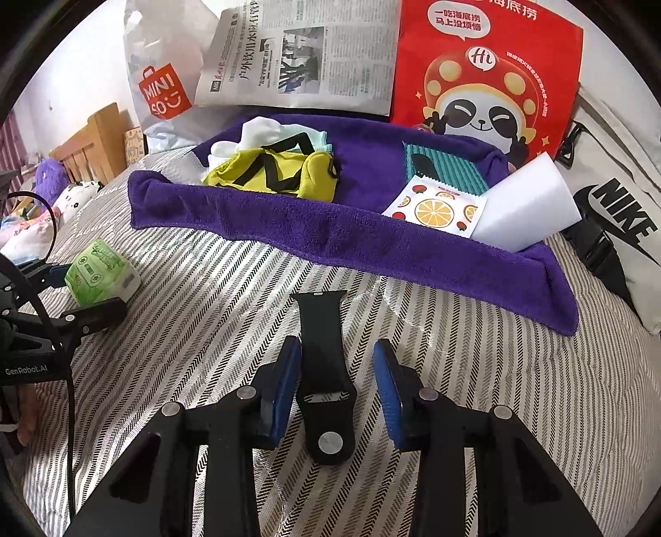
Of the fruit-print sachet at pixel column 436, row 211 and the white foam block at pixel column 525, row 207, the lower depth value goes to the white foam block.
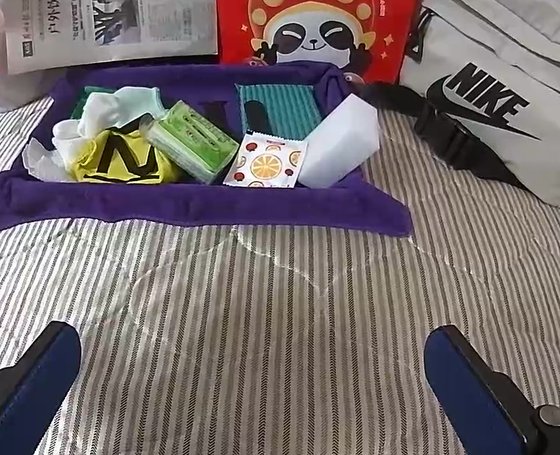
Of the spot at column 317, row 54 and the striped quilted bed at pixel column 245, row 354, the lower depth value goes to the striped quilted bed at pixel column 245, row 354.
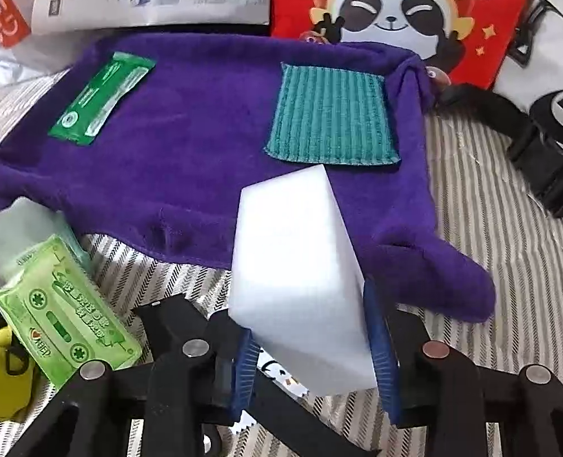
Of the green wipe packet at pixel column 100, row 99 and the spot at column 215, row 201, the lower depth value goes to the spot at column 215, row 201.
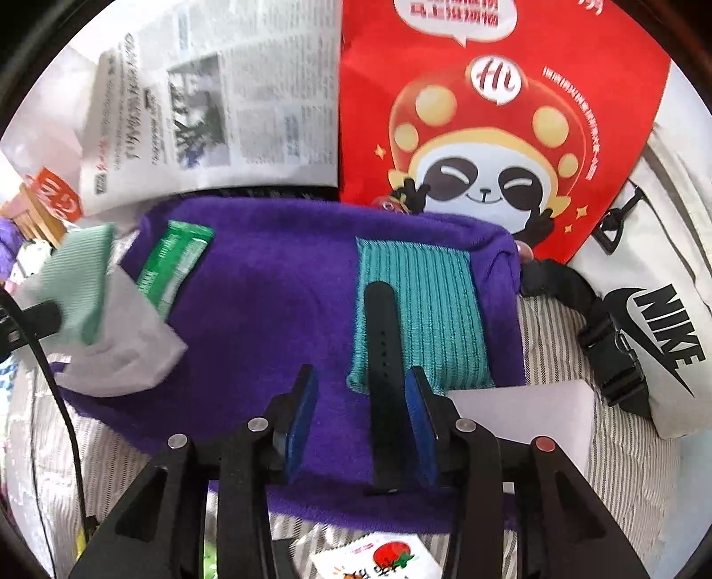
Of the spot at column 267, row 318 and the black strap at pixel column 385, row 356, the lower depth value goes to the black strap at pixel column 385, row 356.
